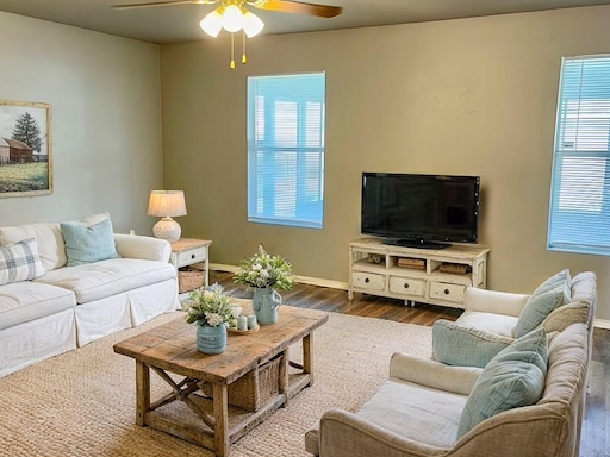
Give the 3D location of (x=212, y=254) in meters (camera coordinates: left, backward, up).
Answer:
(1.11, -6.74, -0.31)

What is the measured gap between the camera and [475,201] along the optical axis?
198 inches

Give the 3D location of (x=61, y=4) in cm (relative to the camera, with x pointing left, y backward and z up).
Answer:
(199, -451, 183)

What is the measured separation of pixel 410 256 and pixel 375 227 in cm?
47

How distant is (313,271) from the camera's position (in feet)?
20.2

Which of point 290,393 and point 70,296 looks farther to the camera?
point 70,296

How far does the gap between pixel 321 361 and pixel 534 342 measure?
2.12 metres

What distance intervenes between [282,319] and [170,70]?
423 centimetres

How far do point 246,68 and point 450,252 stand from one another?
3.01m

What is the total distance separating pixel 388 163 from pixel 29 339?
3.54 m

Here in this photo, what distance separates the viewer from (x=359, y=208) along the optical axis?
580 cm

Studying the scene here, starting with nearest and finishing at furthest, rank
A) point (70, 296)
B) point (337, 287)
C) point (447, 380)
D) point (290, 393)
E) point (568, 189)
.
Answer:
1. point (447, 380)
2. point (290, 393)
3. point (70, 296)
4. point (568, 189)
5. point (337, 287)

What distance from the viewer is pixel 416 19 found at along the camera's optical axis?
5128 millimetres

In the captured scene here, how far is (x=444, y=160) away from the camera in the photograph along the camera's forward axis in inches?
209

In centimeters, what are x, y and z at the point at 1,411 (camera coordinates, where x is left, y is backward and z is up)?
(174, -317, -105)

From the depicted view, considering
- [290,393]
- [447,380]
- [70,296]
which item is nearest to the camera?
[447,380]

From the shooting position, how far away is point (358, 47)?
5.56 metres

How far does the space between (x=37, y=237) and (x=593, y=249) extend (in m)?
4.67

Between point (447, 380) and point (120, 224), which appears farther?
point (120, 224)

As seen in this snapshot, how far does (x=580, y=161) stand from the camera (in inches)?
191

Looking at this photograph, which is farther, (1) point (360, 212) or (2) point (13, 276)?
(1) point (360, 212)

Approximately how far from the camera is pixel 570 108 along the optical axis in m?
4.83

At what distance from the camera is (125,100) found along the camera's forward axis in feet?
20.3
